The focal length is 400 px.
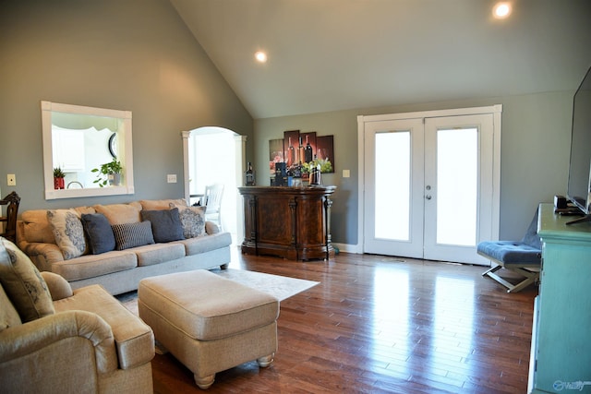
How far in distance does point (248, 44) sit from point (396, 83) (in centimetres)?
212

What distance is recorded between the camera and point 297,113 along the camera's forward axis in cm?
655

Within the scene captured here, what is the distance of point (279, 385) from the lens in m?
2.40

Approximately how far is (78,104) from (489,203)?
511 cm

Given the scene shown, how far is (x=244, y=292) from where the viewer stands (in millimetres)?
2633

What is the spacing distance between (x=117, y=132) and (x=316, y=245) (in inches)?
120

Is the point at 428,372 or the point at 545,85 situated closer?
the point at 428,372

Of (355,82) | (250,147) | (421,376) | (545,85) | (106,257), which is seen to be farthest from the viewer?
(250,147)

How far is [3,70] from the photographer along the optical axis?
12.8 feet

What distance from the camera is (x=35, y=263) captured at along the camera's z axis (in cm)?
378

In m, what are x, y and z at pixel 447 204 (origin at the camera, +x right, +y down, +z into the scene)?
(2.06, 0.10, 5.45)

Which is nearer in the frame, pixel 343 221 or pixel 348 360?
pixel 348 360

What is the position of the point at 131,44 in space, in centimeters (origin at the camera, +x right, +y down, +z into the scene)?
(-206, -192, 504)

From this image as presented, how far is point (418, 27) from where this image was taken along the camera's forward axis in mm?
4551

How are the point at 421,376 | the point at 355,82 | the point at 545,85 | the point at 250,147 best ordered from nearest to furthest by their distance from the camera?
the point at 421,376 → the point at 545,85 → the point at 355,82 → the point at 250,147

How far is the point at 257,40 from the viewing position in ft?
18.0

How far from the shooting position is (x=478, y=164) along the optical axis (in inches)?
205

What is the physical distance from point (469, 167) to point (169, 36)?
174 inches

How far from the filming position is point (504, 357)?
107 inches

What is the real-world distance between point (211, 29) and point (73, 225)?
3.28 metres

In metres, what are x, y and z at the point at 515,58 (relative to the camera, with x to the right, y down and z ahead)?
(2.50, -1.57, 4.55)

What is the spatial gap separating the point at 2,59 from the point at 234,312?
3534 mm

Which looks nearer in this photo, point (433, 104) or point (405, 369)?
point (405, 369)
